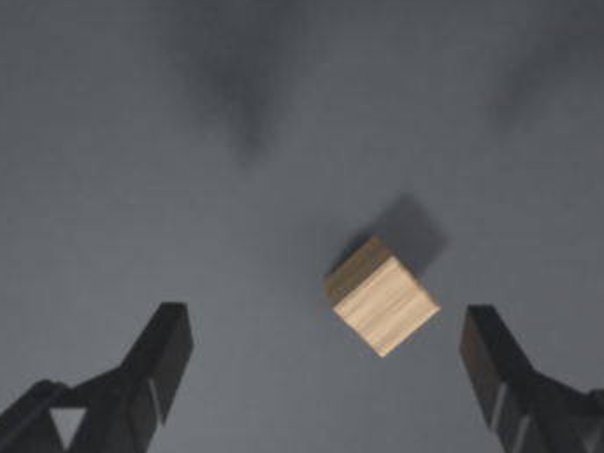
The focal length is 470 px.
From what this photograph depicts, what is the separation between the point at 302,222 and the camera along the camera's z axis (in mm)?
209

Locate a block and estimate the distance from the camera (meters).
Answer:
(378, 297), 0.187 meters

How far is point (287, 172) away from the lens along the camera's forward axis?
7.98 inches

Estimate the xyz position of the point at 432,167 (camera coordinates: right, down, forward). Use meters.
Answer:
(0.058, -0.025, 0.209)

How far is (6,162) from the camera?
19.1 cm

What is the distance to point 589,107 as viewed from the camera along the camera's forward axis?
20.9 centimetres

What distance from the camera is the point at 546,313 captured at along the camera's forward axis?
0.768 feet

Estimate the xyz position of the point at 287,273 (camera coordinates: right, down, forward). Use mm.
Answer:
(-6, 21, 214)

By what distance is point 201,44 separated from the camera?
7.37 inches

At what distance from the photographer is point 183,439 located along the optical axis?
231 millimetres

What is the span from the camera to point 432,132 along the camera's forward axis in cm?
20.5
